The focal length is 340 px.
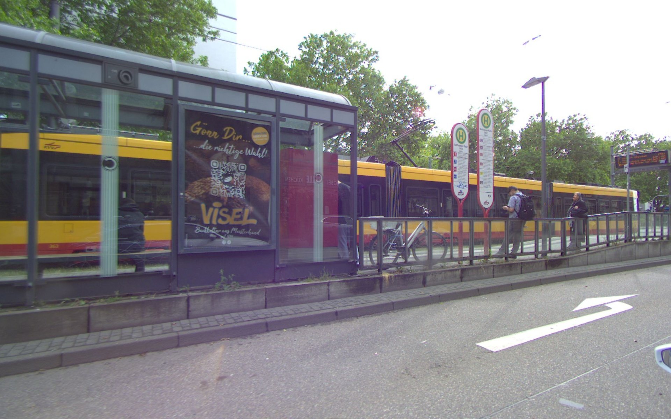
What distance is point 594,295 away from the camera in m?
6.15

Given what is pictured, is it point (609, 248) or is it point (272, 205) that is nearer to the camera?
point (272, 205)

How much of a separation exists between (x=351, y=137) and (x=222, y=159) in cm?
210

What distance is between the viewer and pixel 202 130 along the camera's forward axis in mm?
4525

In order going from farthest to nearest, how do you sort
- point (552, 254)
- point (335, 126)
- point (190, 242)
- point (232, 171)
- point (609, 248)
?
point (609, 248) → point (552, 254) → point (335, 126) → point (232, 171) → point (190, 242)

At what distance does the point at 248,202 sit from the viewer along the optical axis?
4978 millimetres

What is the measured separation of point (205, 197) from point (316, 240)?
1.78 m

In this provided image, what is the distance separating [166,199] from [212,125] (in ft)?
3.64

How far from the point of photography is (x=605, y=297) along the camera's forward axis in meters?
6.14

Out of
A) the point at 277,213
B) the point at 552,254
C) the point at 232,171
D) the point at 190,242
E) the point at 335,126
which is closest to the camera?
the point at 190,242

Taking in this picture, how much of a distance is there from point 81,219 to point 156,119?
4.35 m

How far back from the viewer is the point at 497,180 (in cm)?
1699

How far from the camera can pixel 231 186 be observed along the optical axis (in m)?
4.82

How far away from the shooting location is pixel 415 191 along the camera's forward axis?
17452 mm

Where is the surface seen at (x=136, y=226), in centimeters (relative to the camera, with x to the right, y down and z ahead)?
(-272, 19, 464)

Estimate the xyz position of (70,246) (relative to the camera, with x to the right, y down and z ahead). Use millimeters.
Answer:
(-6480, 795, 8320)

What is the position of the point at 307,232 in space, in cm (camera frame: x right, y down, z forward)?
(-49, 31, 555)

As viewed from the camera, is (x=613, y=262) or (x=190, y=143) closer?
(x=190, y=143)

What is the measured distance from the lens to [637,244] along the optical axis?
1117 centimetres

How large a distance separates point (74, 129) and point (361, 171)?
28.3 ft

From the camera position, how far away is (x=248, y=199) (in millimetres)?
4902

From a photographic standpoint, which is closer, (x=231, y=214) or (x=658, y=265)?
(x=231, y=214)

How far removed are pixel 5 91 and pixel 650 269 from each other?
14.0 m
